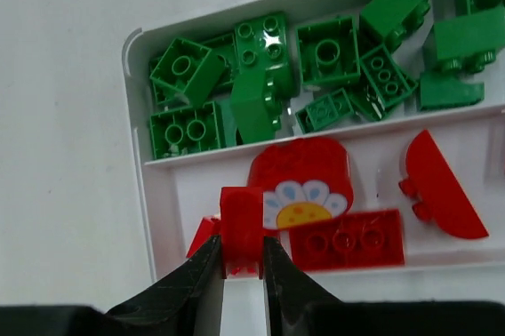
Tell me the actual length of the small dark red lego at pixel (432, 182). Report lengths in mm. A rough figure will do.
53 millimeters
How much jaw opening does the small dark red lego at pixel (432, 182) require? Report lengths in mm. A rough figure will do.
29 millimeters
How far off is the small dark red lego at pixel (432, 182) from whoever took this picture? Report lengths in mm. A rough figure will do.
180 millimeters
